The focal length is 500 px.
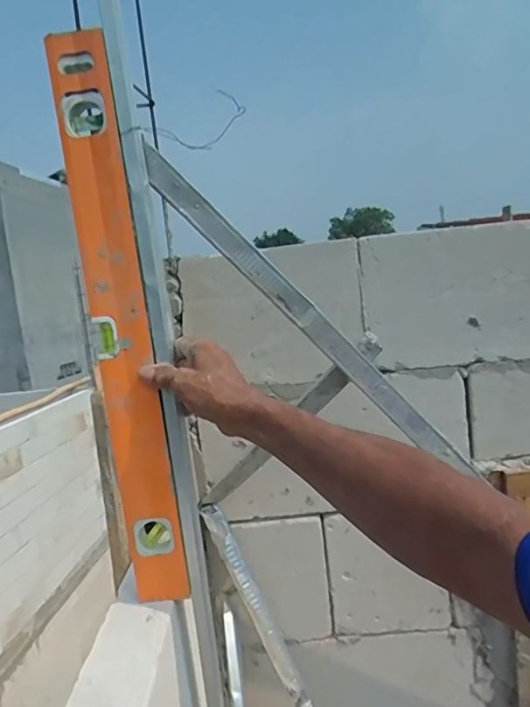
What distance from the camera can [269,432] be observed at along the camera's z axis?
0.43m

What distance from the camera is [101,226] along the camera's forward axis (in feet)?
1.64

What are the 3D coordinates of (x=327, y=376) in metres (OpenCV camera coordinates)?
(0.079, 0.029, 0.628)

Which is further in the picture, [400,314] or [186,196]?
[400,314]

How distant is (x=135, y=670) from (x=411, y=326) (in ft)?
1.75

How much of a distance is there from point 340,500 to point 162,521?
0.23 meters

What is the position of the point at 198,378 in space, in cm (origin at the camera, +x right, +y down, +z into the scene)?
(-6.2, 2.3, 46.5)

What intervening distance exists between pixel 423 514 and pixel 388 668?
1.923ft

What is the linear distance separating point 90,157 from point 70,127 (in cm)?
3.5

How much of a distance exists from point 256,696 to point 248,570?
0.837 feet

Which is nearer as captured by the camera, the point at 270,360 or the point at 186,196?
the point at 186,196

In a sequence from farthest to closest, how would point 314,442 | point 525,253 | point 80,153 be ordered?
1. point 525,253
2. point 80,153
3. point 314,442

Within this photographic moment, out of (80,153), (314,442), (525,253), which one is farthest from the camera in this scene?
(525,253)

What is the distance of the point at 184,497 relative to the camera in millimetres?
535

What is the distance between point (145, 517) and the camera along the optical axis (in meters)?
0.54

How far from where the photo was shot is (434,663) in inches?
31.18

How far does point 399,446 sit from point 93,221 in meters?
0.36

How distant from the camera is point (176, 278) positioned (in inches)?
28.17

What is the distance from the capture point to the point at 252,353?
2.399ft

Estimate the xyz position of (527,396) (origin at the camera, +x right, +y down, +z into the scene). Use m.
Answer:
(0.386, 0.064, 0.731)

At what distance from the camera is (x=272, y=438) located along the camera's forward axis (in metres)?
0.44

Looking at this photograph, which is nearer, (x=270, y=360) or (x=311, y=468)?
(x=311, y=468)

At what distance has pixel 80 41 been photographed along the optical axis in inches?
18.69
